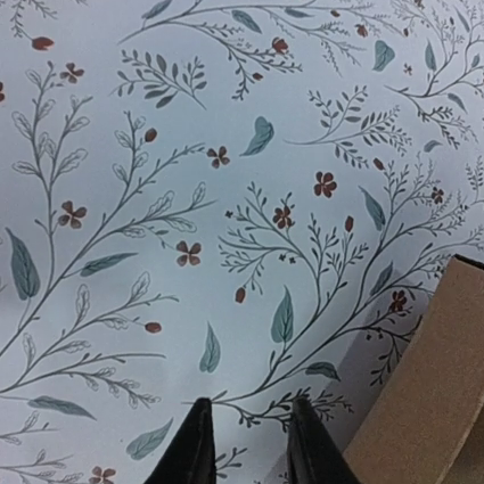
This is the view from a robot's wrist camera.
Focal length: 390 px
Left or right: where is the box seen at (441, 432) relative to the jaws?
From what I can see, right.
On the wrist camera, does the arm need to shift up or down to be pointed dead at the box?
It's down.
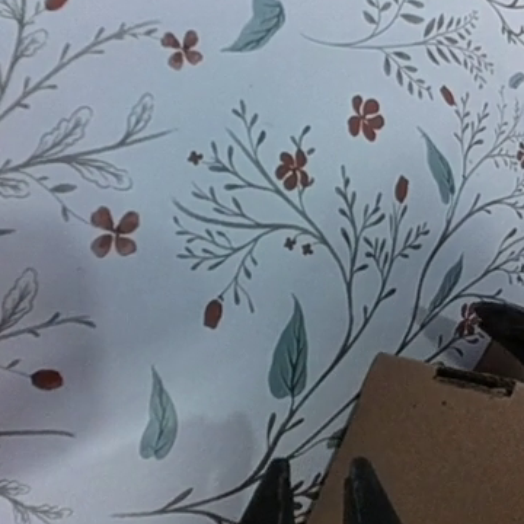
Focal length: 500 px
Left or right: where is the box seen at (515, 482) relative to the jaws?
From what I can see, right.
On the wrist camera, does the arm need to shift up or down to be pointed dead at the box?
It's down.
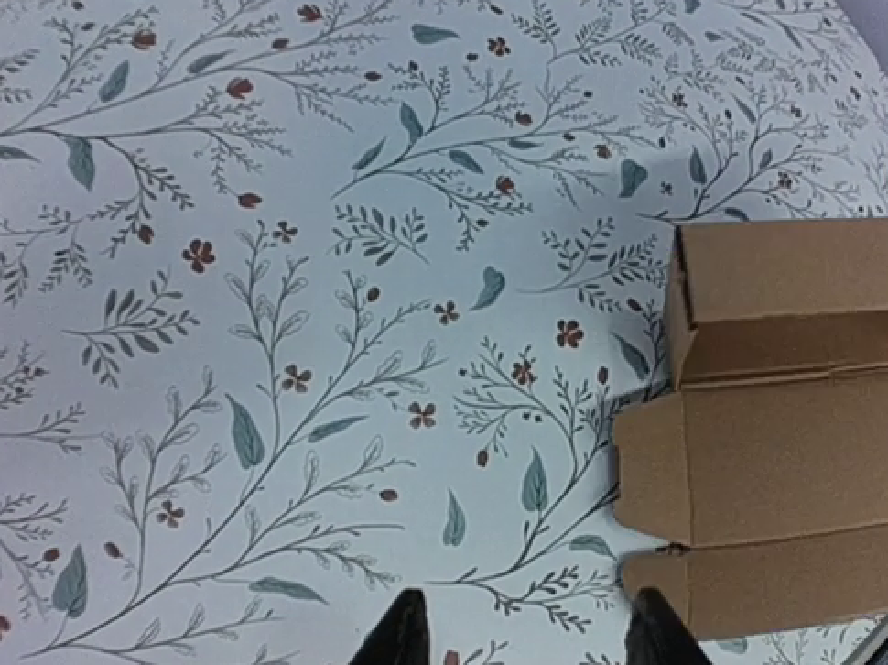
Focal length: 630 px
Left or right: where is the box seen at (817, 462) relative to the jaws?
From what I can see, right.
